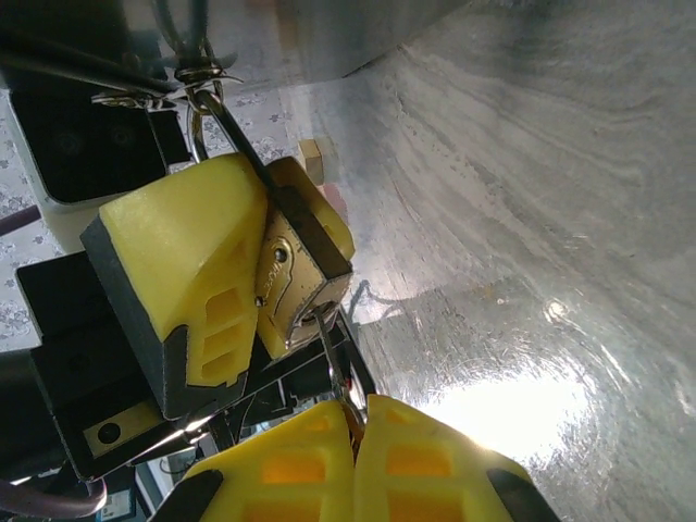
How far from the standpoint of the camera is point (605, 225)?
6.8cm

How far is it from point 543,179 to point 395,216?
0.104m

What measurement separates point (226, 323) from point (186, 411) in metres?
0.034

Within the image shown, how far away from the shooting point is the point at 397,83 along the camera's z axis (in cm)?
14.4

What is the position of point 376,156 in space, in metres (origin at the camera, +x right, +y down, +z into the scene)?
(0.012, -0.047, 0.190)

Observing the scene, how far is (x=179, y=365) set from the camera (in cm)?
10.1

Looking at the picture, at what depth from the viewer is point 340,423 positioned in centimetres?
7.9

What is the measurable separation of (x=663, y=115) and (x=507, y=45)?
0.123 ft

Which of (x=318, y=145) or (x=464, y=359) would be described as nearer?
(x=464, y=359)

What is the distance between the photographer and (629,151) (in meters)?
0.060

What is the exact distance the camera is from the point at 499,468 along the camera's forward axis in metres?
0.063

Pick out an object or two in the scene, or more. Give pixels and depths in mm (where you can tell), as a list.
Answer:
- padlock (289,276): 91 mm
- key (330,346)

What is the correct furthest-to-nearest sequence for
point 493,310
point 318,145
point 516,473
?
point 318,145 → point 493,310 → point 516,473

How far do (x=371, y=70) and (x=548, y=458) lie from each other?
0.146 metres

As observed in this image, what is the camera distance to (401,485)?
59 millimetres

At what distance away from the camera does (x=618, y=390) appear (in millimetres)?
73

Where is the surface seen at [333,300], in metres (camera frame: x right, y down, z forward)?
(-0.004, 0.009, 0.096)

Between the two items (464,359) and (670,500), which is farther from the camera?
(464,359)
